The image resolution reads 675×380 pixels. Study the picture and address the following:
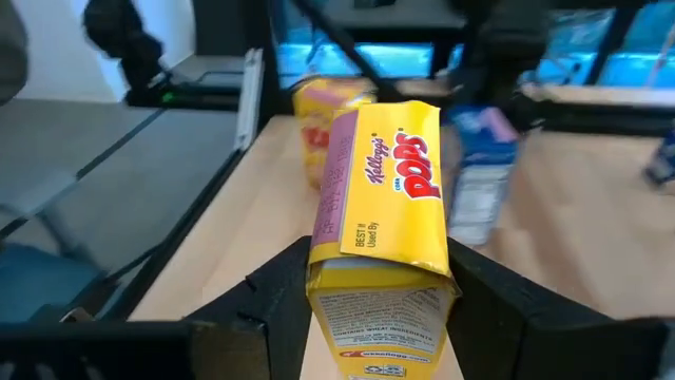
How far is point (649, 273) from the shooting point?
1.039ft

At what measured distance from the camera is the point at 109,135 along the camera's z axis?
2.198 meters

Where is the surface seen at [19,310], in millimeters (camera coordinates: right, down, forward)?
(-413, 154, 431)

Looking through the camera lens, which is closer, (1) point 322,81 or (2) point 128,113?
(1) point 322,81

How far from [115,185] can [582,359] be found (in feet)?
6.973

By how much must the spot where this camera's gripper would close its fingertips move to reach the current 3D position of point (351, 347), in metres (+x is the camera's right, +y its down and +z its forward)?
(-0.008, 0.036, 0.009)

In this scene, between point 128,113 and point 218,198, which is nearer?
point 218,198

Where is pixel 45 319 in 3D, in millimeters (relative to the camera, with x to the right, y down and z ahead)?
(-208, 90, 236)

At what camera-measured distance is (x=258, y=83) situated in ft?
1.734

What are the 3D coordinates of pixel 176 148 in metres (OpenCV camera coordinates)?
(-1.002, -0.251, 2.040)

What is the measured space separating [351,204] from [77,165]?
2397 millimetres

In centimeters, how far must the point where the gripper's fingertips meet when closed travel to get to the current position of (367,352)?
3.9

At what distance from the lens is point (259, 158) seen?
0.485m

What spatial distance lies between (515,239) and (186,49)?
388.8 cm

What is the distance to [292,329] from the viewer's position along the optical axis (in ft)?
0.250

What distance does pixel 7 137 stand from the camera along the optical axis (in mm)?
2200

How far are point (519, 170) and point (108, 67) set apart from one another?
3.022m

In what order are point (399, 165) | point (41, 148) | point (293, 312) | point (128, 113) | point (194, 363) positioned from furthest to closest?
1. point (128, 113)
2. point (41, 148)
3. point (399, 165)
4. point (293, 312)
5. point (194, 363)

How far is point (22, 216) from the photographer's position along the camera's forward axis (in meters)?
0.507

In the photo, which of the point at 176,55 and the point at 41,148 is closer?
the point at 41,148

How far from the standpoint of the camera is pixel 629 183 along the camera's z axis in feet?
1.374

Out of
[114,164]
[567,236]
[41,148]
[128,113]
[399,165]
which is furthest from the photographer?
[128,113]

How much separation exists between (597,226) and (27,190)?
799 mm

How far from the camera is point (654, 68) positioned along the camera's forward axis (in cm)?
261.4

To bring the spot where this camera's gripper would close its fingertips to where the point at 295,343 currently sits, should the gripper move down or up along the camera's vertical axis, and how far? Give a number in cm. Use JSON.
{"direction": "down", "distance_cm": 1.7}

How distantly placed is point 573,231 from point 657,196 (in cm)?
13.6

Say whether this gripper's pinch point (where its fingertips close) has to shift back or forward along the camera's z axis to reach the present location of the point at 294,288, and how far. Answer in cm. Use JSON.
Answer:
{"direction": "back", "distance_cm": 3.2}
